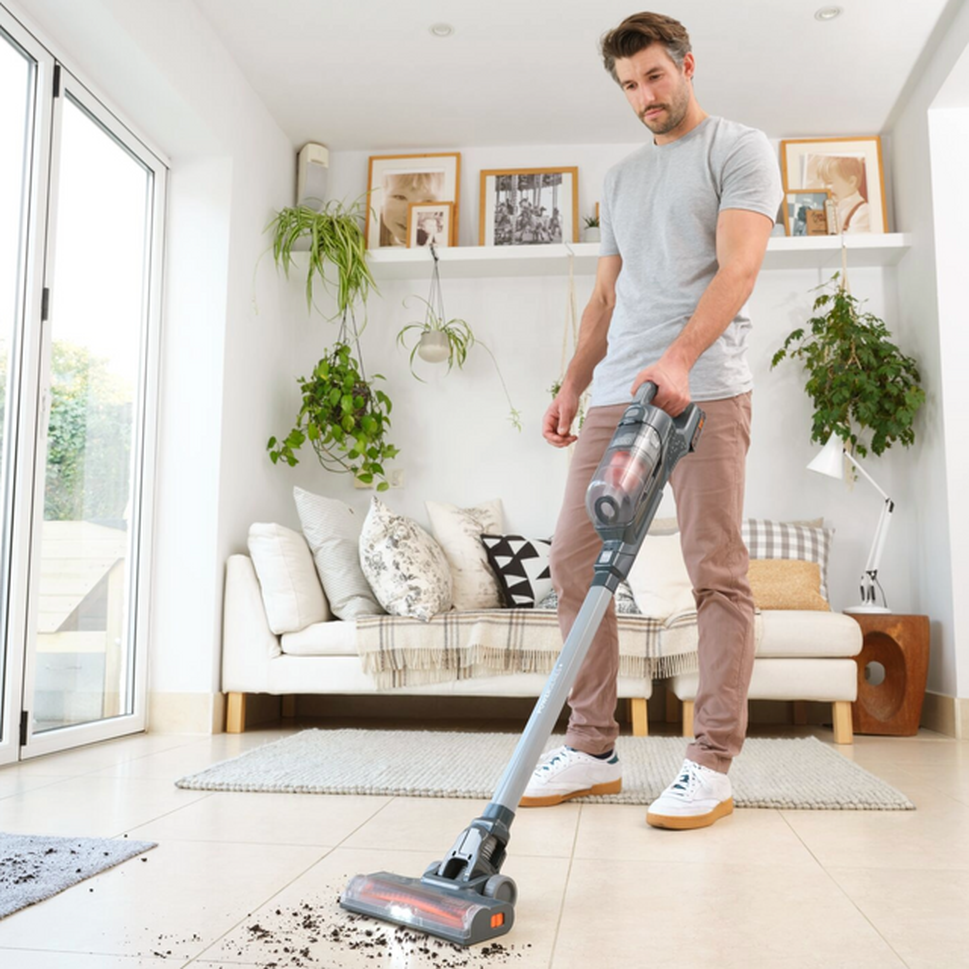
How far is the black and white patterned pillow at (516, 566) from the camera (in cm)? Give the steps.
Opposite edges: (516, 535), (516, 608)
Physical size ≈ 26.5 cm
Size in pixels = 608 - 535 = 73 px
Focal length ≈ 960 px
Depth = focal length × physical size / size in pixels = 960 × 26.5 / 73 = 348.5 cm
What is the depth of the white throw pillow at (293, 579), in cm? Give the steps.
Opposite edges: (272, 523), (301, 630)
Physical size ≈ 36.4 cm
Size in pixels = √((301 - 272)² + (630 - 523)²) = 111 px
Depth = focal length × physical size / size in pixels = 960 × 36.4 / 111 = 314.8 cm
